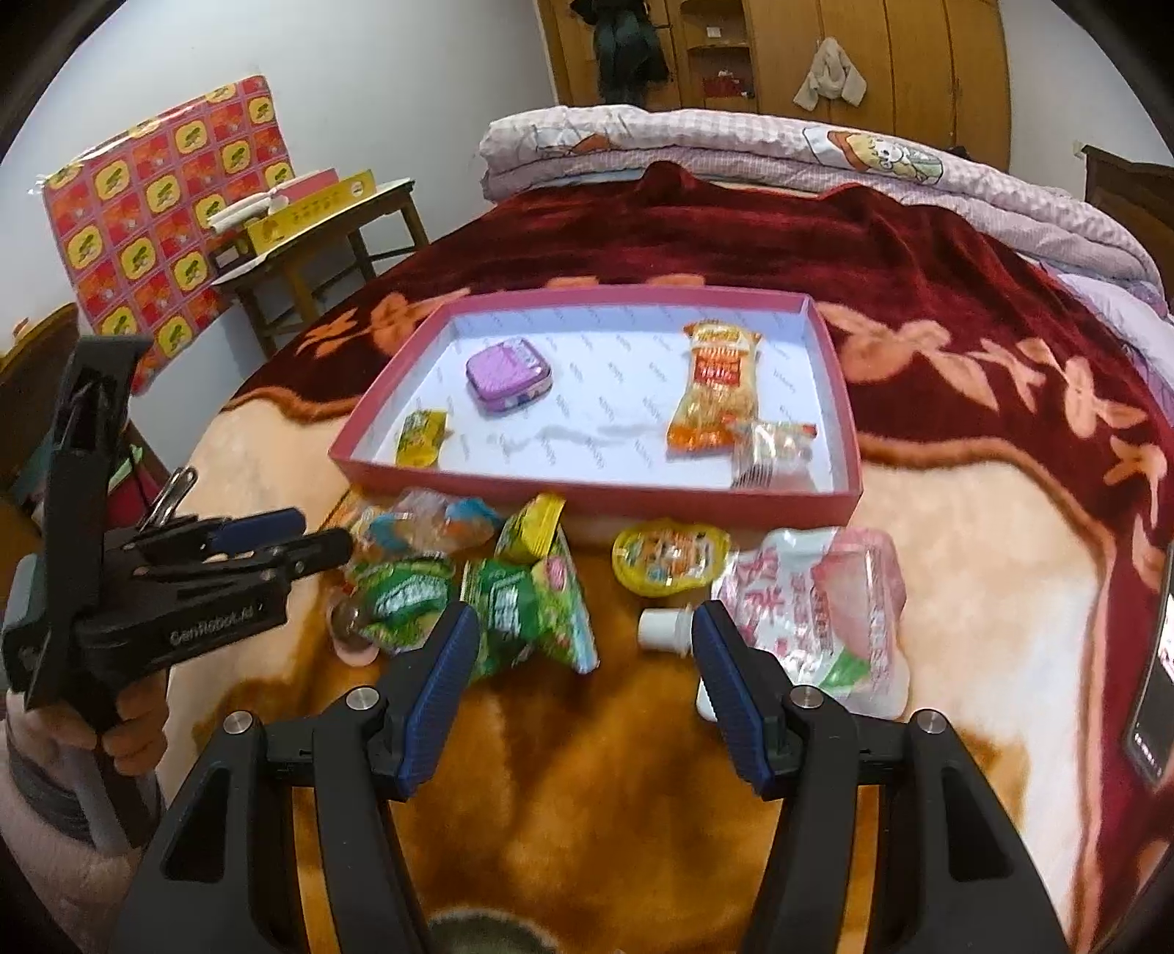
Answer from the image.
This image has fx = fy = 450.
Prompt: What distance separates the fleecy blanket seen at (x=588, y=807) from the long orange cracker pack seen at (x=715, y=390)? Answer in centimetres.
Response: approximately 20.2 cm

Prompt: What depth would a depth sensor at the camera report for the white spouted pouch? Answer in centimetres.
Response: approximately 13.8 cm

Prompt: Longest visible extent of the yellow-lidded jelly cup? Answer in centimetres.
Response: approximately 4.8 cm

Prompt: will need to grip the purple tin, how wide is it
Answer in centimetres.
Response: approximately 4.8 cm

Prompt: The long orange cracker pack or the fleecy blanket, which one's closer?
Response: the fleecy blanket

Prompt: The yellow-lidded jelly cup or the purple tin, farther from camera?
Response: the purple tin

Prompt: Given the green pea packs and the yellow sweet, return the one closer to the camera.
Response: the green pea packs

